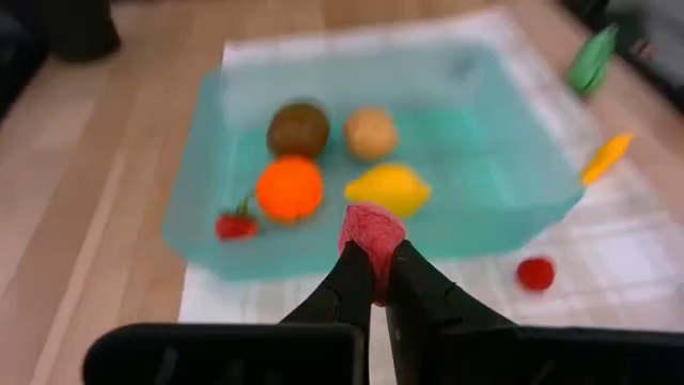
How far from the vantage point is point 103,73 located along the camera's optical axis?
442mm

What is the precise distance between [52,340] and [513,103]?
382 millimetres

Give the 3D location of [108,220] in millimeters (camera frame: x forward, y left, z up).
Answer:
(296, 204, -21)

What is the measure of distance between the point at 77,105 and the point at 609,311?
54.7cm

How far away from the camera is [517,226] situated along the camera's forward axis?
0.711 ft

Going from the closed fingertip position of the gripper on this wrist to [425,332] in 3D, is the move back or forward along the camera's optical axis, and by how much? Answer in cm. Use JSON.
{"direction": "back", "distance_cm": 4.9}

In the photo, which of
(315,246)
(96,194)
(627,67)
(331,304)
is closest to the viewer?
(331,304)

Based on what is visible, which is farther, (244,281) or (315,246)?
(244,281)

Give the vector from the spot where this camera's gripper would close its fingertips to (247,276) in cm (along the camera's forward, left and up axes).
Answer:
(12.3, 7.6, -3.5)

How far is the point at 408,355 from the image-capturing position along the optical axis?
7.2 cm

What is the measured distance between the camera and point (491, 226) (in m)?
0.213

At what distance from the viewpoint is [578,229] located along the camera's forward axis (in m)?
0.261

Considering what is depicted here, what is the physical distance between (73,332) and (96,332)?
17 millimetres

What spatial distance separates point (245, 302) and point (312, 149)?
13.0 cm

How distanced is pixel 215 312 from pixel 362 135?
0.177 m

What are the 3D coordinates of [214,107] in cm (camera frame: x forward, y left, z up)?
(30.5, 11.5, 7.8)

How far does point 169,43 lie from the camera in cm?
48.0

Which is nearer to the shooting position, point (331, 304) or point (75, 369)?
point (331, 304)

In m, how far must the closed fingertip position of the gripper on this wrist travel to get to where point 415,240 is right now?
0.114

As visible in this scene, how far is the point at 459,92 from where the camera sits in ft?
1.142

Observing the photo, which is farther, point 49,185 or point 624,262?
point 49,185

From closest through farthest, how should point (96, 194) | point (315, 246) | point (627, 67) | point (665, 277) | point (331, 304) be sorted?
point (331, 304) → point (315, 246) → point (665, 277) → point (96, 194) → point (627, 67)

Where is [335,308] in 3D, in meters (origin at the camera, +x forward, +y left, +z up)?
(0.064, 0.002, -0.021)

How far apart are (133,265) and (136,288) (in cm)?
2.1

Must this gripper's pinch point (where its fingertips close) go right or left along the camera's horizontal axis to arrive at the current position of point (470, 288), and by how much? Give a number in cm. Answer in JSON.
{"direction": "right", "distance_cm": 7.7}

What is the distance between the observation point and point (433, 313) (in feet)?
0.203

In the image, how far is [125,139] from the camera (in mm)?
359
